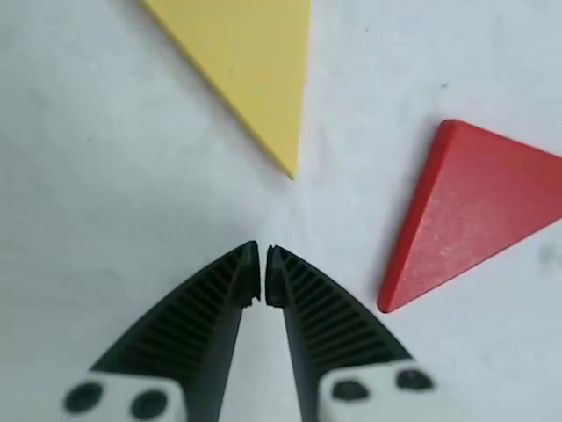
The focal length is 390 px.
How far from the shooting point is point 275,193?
13.8 cm

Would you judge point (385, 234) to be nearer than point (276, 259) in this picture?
No

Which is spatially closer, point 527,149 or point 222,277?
point 222,277

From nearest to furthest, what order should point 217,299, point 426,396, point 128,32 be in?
point 426,396
point 217,299
point 128,32

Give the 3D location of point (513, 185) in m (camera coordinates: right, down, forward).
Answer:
(0.079, -0.009, 0.143)

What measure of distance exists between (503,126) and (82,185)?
14.7 centimetres

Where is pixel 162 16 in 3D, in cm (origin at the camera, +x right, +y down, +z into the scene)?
(-4.0, -6.1, 12.4)

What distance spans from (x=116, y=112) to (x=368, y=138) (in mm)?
84

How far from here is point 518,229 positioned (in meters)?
0.145

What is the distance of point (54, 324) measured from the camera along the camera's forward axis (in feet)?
0.437

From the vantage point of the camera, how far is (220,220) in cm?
13.6

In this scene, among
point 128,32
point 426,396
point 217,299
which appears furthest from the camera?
point 128,32

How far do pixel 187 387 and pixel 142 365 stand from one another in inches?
0.49

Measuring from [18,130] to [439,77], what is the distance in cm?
14.0

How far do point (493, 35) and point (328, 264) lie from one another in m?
0.099

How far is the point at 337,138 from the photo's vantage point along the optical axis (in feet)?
0.453

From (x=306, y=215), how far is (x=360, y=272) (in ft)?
0.095

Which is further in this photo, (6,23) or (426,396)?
(6,23)

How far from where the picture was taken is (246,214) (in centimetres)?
13.7

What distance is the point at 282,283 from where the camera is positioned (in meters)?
0.116

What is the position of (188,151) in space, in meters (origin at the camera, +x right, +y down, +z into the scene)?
(-0.035, -0.020, 0.132)

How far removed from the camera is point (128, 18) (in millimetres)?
125

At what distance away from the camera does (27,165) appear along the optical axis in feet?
0.414
